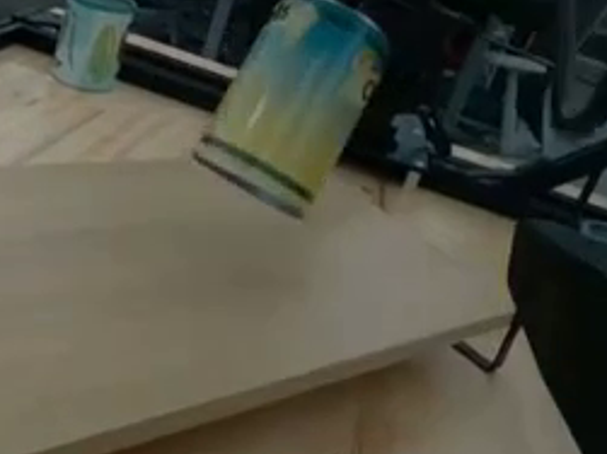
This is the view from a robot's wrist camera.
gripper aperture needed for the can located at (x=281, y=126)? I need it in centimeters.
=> 6.1 cm
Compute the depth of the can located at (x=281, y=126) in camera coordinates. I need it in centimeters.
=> 37.3 cm
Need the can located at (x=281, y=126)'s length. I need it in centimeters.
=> 9.9 cm
